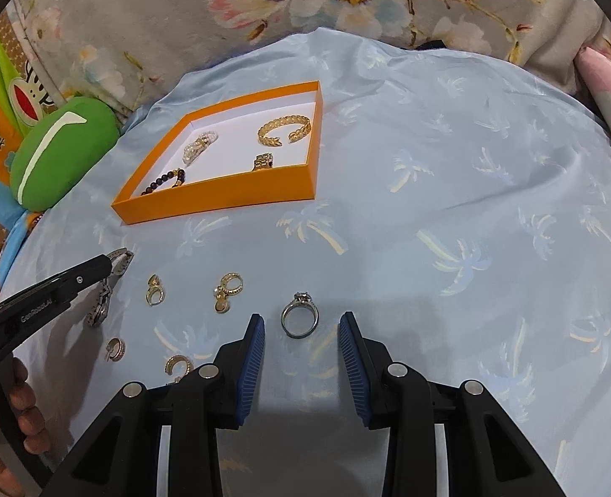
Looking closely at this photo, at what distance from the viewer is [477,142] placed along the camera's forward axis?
0.681 feet

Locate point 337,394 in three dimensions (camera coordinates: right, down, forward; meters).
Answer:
(0.015, 0.067, 0.106)

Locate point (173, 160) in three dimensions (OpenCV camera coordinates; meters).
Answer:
(-0.172, -0.117, 0.297)

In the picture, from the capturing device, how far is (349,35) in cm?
32.1

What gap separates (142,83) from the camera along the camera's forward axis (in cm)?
43.4

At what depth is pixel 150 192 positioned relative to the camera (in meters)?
0.26

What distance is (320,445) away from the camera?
0.300 feet

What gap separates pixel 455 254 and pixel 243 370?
0.430 feet

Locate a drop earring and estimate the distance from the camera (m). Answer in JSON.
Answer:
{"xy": [228, 291], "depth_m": 0.153}

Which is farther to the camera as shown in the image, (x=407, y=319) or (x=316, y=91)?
(x=316, y=91)

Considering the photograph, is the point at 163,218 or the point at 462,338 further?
the point at 163,218

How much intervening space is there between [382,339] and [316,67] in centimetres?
40.1

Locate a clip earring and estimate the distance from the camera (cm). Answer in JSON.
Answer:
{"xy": [155, 289], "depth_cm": 16.6}

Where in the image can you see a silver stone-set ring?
[300,314]

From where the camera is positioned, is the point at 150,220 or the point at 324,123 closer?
the point at 150,220

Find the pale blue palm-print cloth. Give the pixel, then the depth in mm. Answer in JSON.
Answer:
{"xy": [448, 194], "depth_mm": 170}

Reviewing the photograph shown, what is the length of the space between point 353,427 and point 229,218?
166mm

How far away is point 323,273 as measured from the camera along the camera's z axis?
14.9 cm

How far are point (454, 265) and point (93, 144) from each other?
701mm

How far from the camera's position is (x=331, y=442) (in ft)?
0.30

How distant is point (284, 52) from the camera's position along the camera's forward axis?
36.1cm
